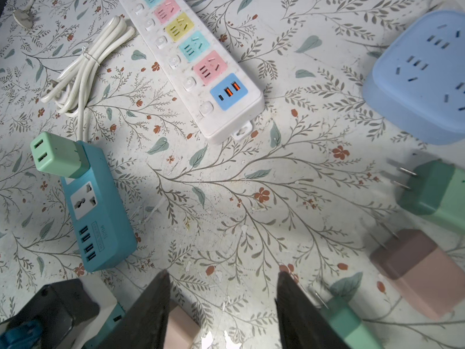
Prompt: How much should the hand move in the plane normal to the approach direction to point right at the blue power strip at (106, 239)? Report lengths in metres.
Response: 0.129 metres to the left, 0.077 metres down.

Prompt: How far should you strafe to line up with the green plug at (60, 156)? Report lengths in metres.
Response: 0.179 metres to the left.

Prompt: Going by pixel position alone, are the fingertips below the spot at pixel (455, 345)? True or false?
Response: False.

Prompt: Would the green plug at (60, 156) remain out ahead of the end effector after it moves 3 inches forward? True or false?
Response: True.

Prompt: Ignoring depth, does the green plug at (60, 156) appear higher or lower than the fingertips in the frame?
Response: Higher.

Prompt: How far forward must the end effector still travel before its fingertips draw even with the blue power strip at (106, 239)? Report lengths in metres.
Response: 0.104 metres.

